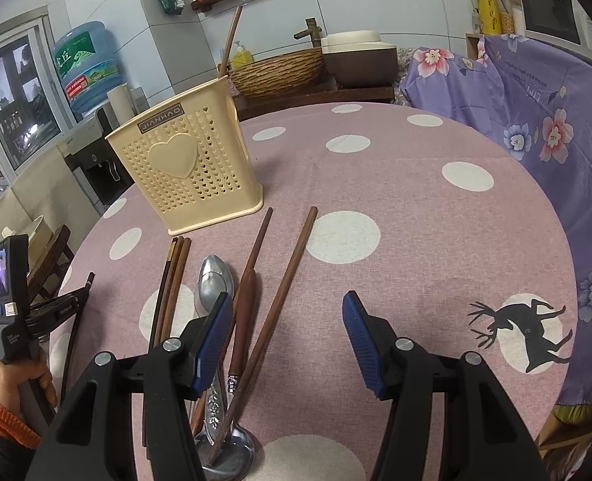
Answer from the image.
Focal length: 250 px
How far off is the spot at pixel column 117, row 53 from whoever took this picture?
24.7 inches.
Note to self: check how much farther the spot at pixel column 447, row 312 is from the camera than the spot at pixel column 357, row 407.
1.1 inches.
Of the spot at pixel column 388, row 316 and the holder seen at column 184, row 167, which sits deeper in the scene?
The holder seen at column 184, row 167.
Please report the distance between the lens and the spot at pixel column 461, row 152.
11.3 inches.
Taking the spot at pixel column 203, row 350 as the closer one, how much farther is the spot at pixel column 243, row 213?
8.4 inches.
